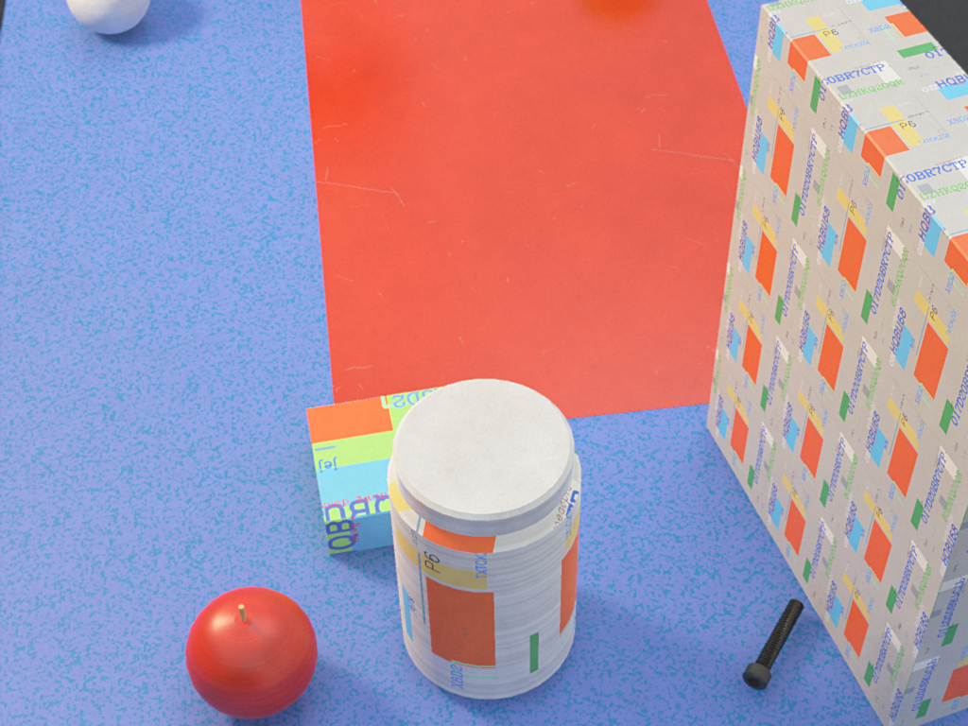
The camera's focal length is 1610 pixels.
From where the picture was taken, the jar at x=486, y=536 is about 663mm away.
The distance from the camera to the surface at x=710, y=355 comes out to 902mm.
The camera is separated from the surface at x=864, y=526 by 707mm.
